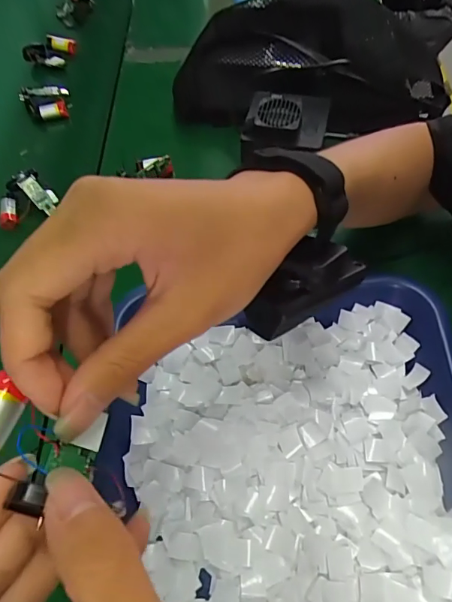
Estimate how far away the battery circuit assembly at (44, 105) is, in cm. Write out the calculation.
Edges: (18, 95), (70, 95)
Real size: about 5.9 cm
Apparent size = 70 - 18 = 52 px
Focal length: about 440 px
Distance = focal length * real size / apparent size = 440 * 5.9 / 52 = 49.9 cm
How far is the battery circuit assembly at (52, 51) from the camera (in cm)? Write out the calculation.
Edges: (26, 45), (73, 55)
Real size: about 6.0 cm
Apparent size = sqrt((73 - 26)^2 + (55 - 45)^2) = 48 px
Distance = focal length * real size / apparent size = 440 * 6.0 / 48 = 55.0 cm
